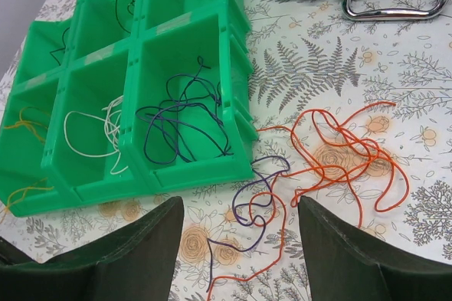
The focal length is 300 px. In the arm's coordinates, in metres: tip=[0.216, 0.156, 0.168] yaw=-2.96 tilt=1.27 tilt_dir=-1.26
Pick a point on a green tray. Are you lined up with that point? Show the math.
Green tray: at (185, 19)
Going straight down, the gripper lands at: (309, 241)
Offset right in the picture ≈ -0.100 m
Offset up in the picture ≈ 0.236 m
Picture right, in the arm's axes = (cos(yaw), sin(yaw)) = (cos(-2.96), sin(-2.96)) = (-0.984, -0.181)
Picture up, in the arm's axes = (-sin(yaw), cos(yaw)) = (0.181, -0.984)
Move = offset right × picture right + offset up × picture up = -0.100 × (-0.984, -0.181) + 0.236 × (0.181, -0.984) = (0.141, -0.214) m
Goal = tip + move = (0.216, 0.156) + (0.141, -0.214) = (0.357, -0.058) m
Length of the move = √(0.141² + (-0.214)²) = 0.256 m
Lined up (within 0.02 m)? 0.256 ≥ 0.02, so no
